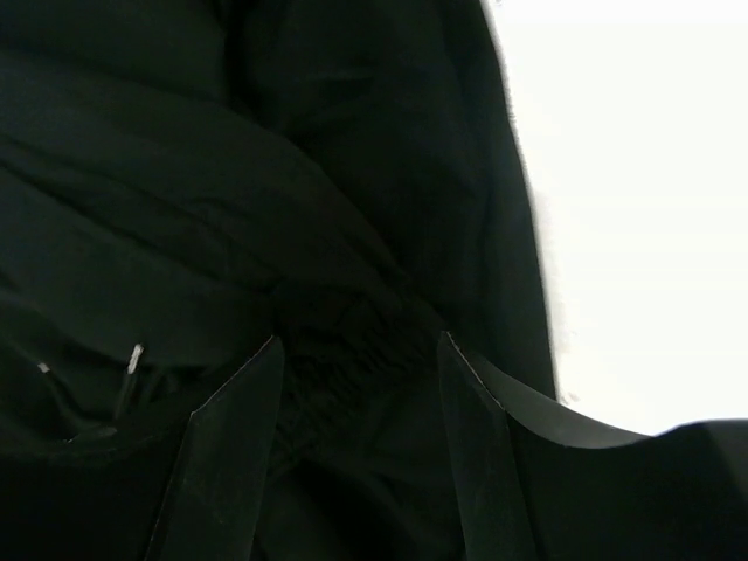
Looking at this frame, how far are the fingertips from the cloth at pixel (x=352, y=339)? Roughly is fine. 3 cm from the fingertips.
